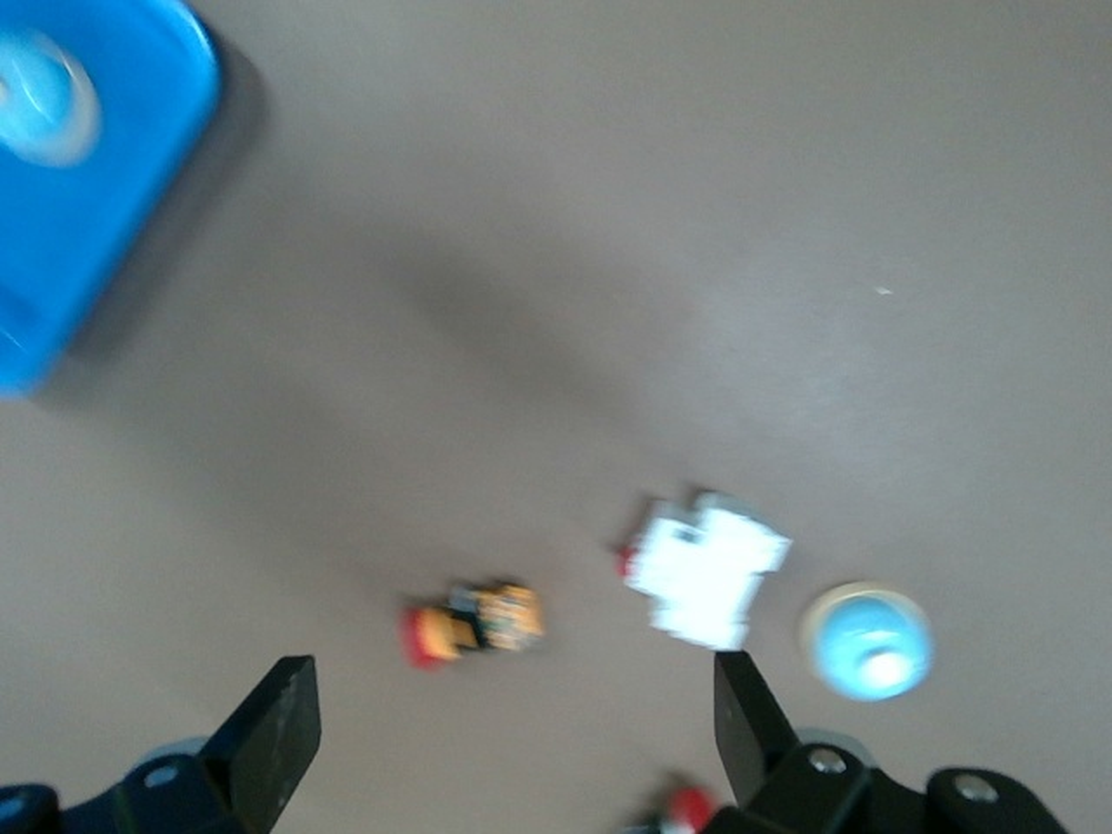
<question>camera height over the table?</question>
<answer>0.39 meters.</answer>
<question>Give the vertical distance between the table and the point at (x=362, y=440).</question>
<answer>0.00 meters.</answer>
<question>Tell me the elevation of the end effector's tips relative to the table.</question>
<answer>0.24 meters.</answer>
